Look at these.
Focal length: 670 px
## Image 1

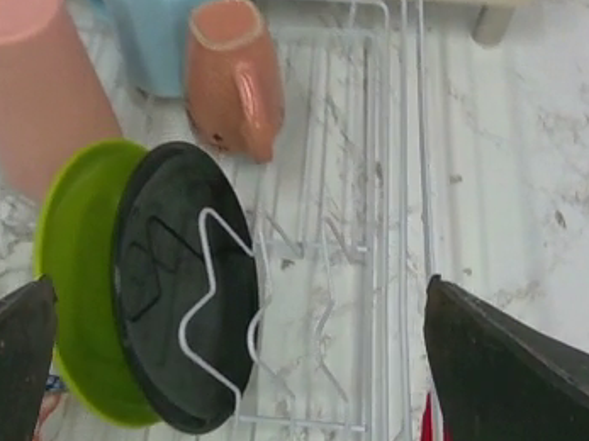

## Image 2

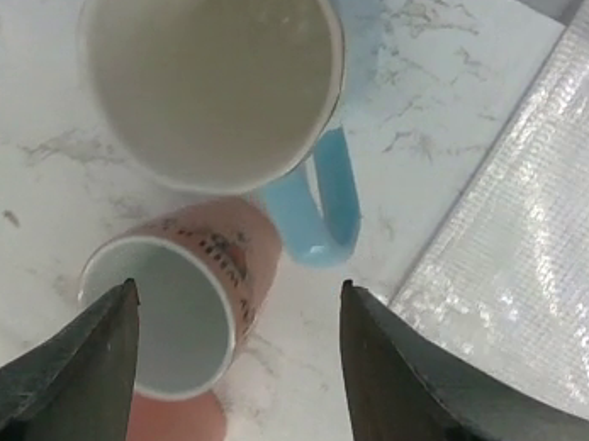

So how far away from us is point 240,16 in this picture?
28.4 cm
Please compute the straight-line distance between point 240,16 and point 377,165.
8.9 cm
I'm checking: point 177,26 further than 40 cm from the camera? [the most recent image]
nope
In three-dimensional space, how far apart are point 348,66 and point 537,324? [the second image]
13.9 cm
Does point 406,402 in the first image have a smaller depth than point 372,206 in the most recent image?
nope
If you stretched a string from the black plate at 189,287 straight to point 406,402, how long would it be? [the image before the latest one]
14.8 cm
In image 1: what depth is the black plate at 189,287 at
33.7 cm
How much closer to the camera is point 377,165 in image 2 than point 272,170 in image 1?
17.3 cm
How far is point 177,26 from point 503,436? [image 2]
19.4 cm
